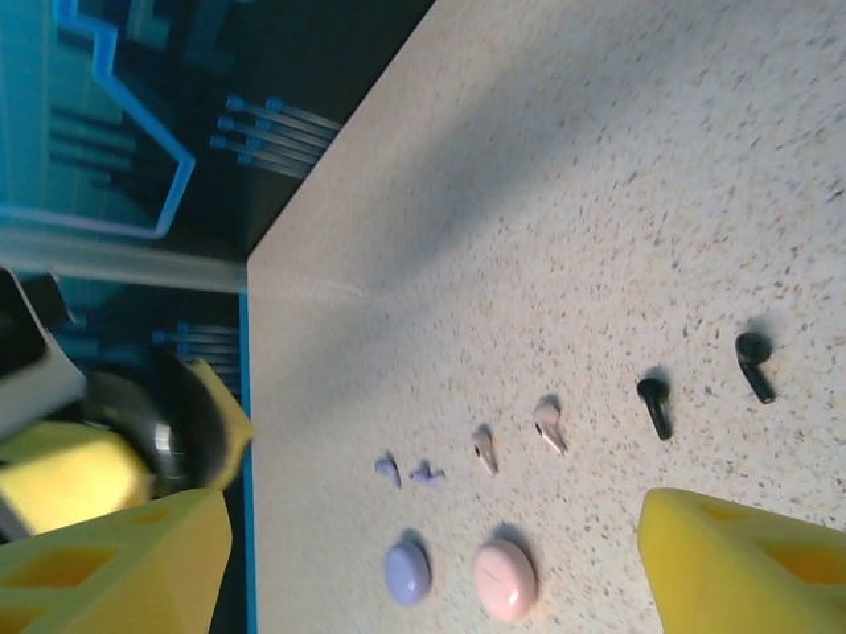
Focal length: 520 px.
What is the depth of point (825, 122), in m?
0.224
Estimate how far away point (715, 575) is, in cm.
7.0
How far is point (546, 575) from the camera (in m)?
0.326
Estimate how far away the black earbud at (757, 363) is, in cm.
23.5
